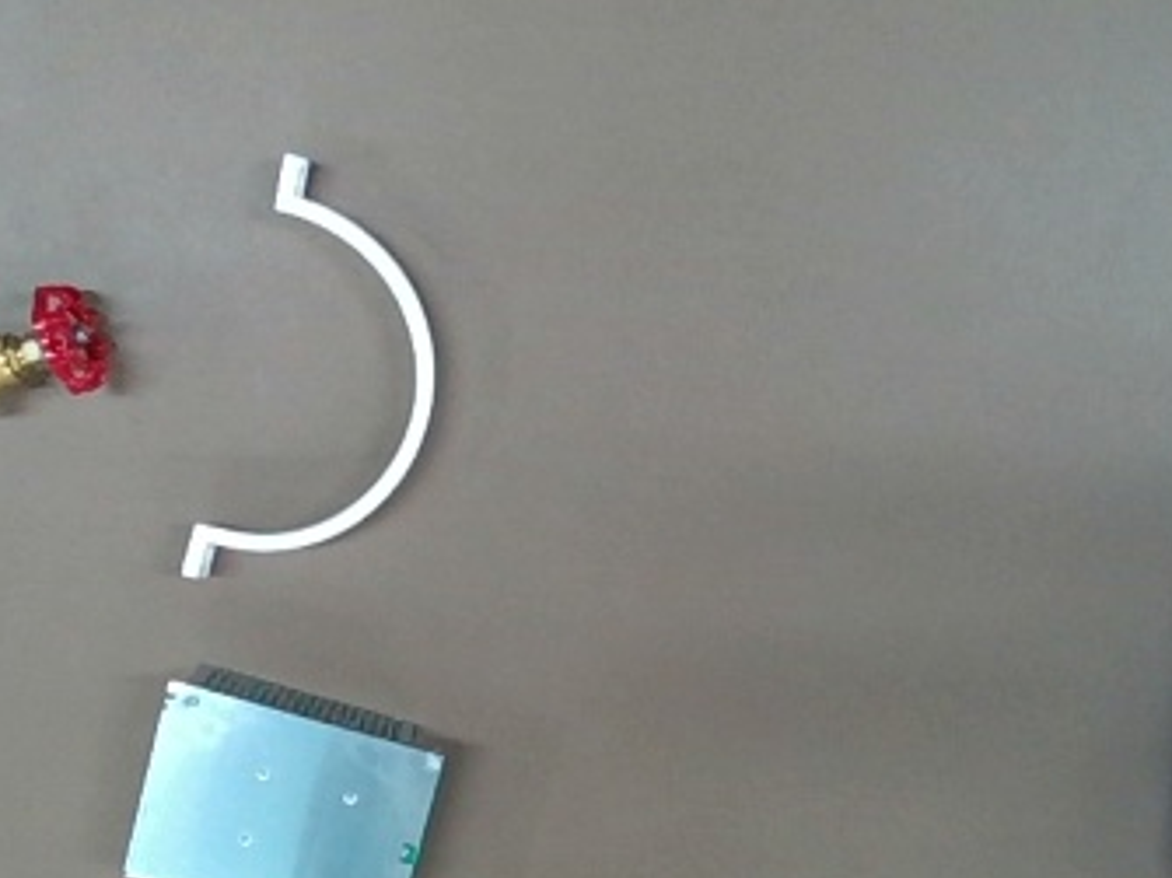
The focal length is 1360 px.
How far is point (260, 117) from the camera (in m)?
0.619
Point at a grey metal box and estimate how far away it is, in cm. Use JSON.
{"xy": [288, 802], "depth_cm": 62.2}
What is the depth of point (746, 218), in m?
0.615
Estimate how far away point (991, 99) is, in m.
0.604
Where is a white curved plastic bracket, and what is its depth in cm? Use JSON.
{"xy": [299, 201], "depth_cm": 60.8}
